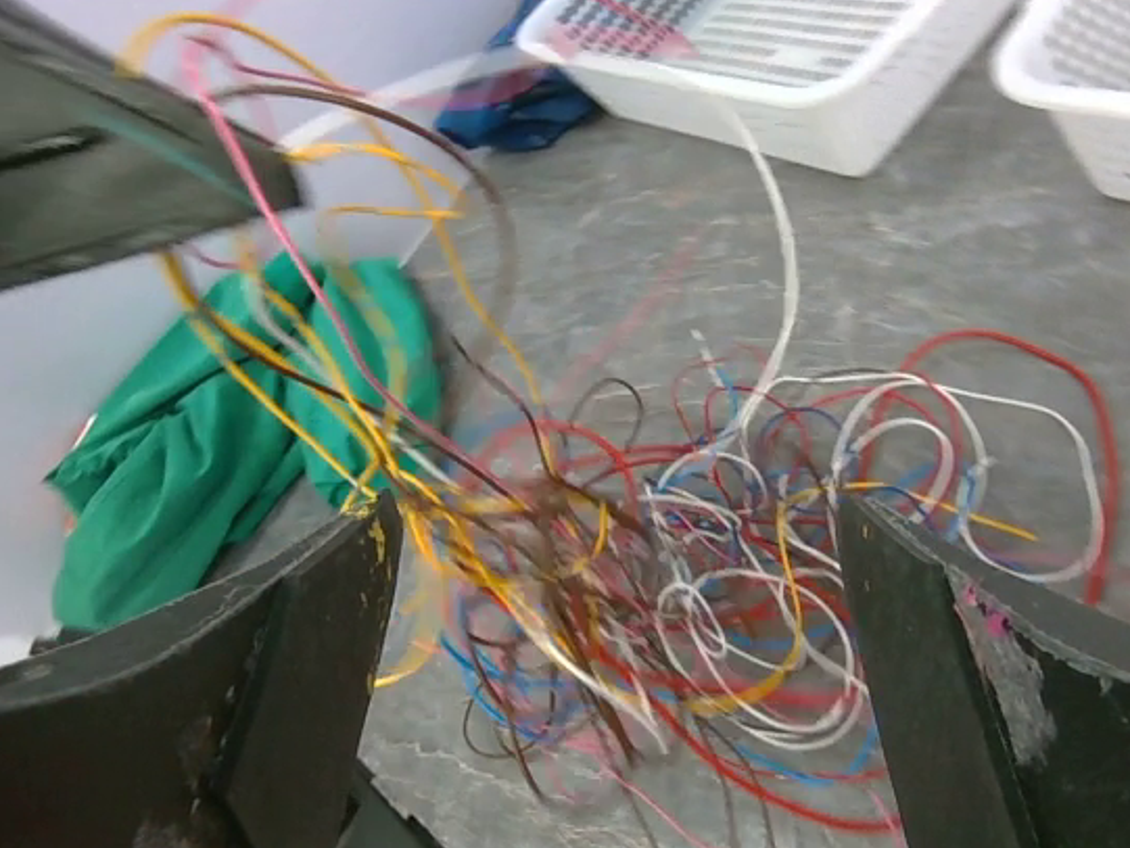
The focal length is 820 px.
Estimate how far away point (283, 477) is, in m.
0.648
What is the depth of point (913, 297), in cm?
47.1
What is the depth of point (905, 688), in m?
0.115
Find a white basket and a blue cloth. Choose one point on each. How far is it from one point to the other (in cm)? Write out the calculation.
White basket: at (830, 15), depth ≈ 64.5 cm
Blue cloth: at (519, 122), depth ≈ 73.7 cm
Gap in the image plane ≈ 26.5 cm
Depth gap = 73.7 − 64.5 = 9.2 cm
Total distance = √(gap in the image plane² + depth gap²) = √(26.5² + 9.2²) = 28.1 cm
